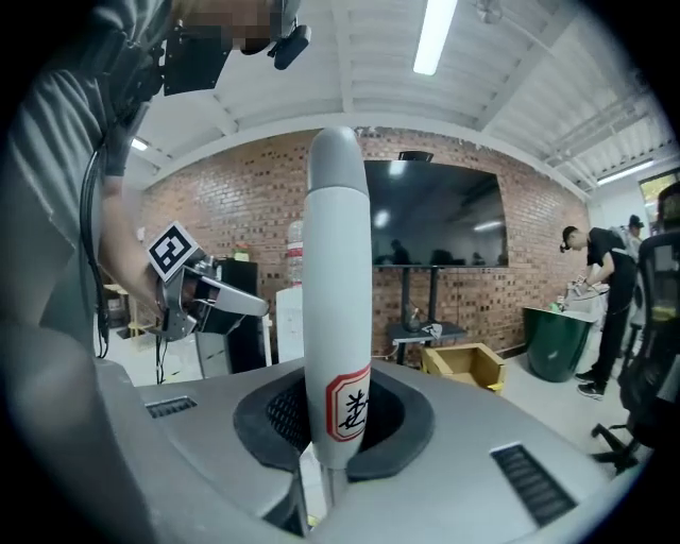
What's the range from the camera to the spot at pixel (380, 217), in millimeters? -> 980 mm
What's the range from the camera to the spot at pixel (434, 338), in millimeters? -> 827 mm
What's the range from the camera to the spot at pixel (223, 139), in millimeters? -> 1573 mm
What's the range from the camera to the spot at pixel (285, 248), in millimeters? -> 1452 mm
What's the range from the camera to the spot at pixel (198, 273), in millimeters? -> 177 mm
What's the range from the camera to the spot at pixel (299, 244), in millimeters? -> 1040 mm
